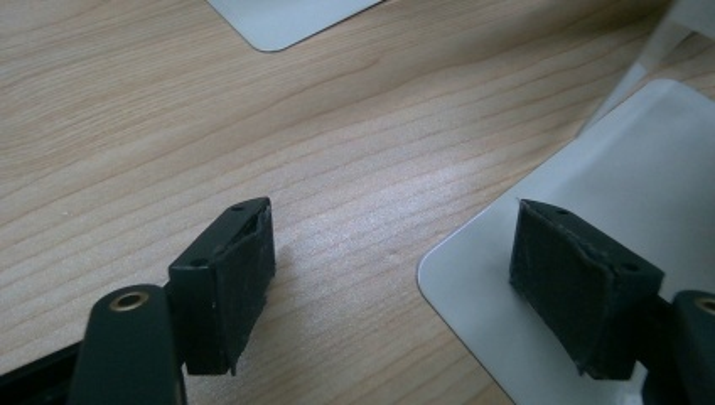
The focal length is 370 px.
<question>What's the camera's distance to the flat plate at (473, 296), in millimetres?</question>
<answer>About 104 mm</answer>
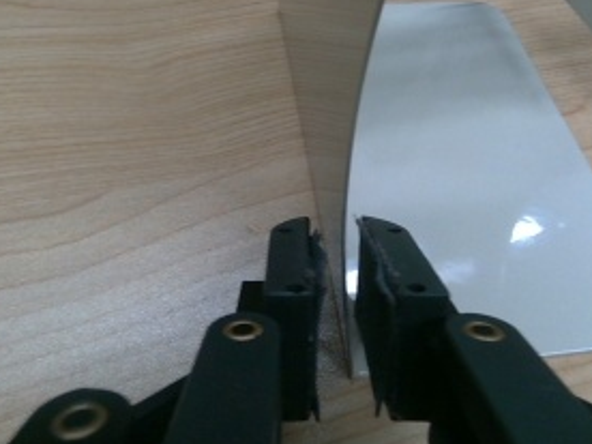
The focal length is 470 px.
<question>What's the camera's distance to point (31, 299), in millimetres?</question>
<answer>About 106 mm</answer>
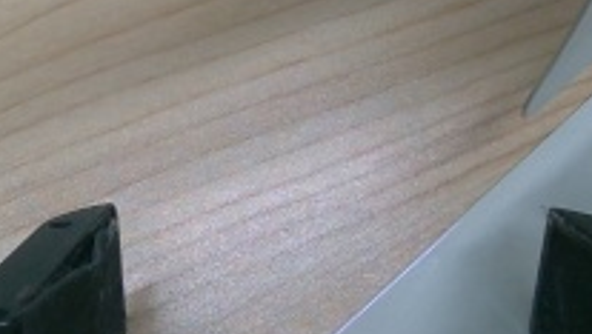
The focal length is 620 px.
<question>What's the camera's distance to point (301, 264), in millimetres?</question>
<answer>About 112 mm</answer>
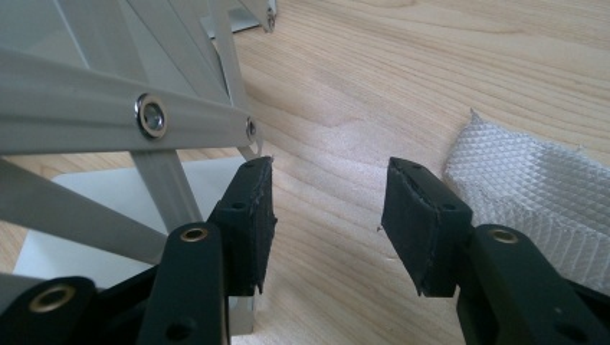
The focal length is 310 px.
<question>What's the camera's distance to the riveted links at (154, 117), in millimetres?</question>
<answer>About 67 mm</answer>
